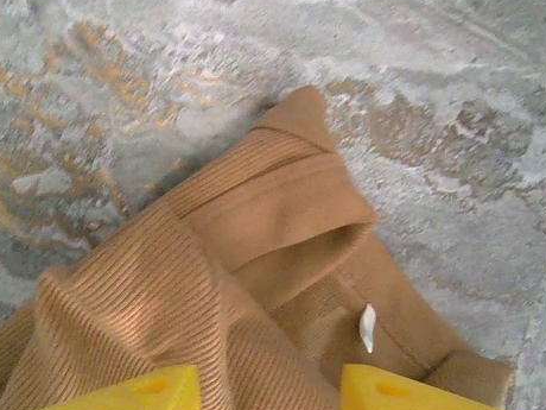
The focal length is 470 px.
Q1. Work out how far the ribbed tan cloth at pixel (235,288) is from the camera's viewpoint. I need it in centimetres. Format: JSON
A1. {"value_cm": 13.6}

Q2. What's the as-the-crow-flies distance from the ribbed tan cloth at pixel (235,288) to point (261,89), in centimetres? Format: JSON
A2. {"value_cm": 7.5}

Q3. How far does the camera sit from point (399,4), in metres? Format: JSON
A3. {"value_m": 0.191}

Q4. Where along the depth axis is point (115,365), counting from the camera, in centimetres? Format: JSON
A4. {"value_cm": 11.4}

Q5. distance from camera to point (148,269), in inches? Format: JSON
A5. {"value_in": 4.7}

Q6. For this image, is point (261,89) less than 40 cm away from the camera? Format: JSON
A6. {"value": true}

